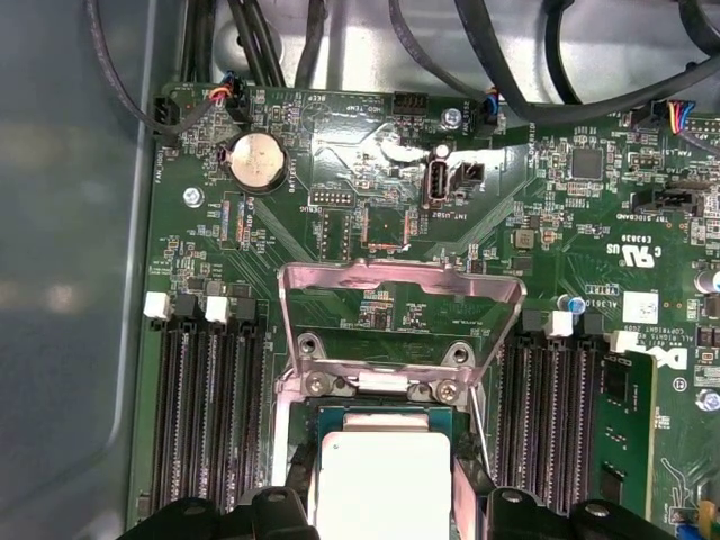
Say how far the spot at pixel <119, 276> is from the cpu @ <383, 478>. 11.1 centimetres.
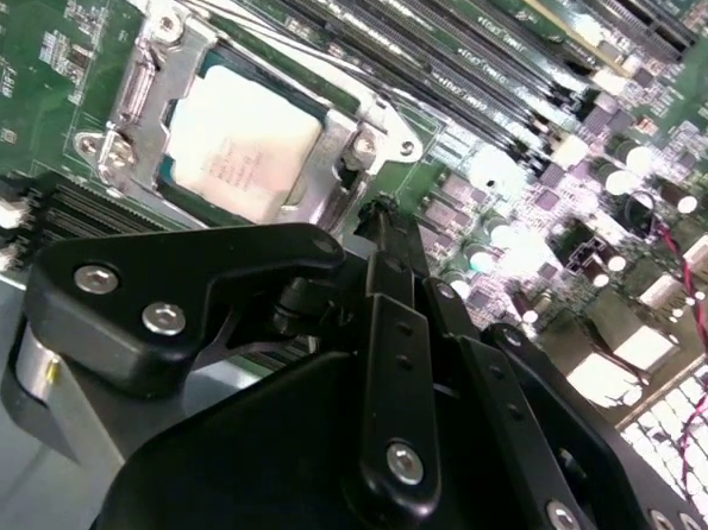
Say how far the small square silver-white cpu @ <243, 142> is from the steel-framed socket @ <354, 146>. 3.6 centimetres.
